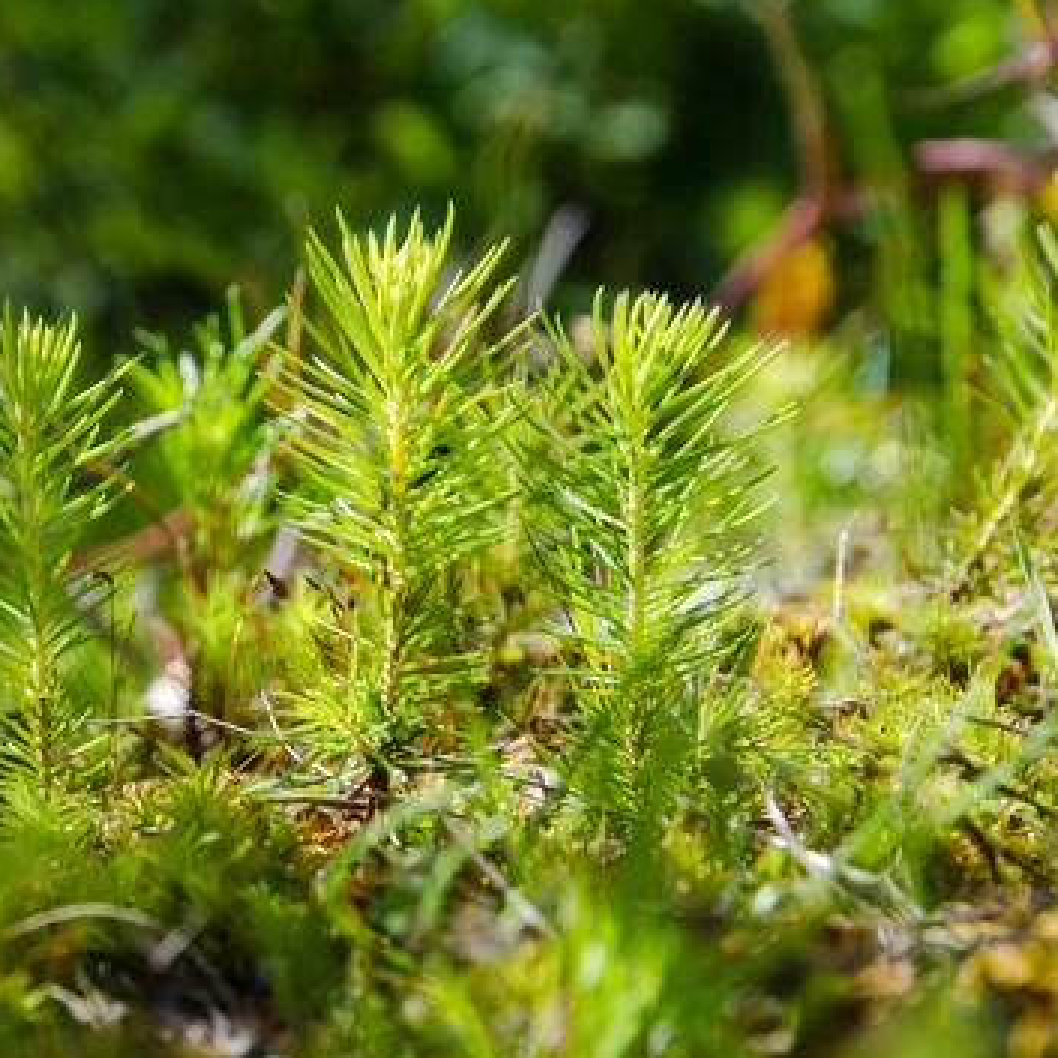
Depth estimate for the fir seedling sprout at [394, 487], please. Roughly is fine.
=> 33 centimetres
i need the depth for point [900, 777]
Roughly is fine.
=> 32 centimetres
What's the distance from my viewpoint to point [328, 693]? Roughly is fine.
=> 33 centimetres
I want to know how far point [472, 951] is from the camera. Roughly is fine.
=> 29 centimetres
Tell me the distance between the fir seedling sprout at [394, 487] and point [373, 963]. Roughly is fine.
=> 7 centimetres
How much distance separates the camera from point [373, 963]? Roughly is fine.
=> 30 centimetres
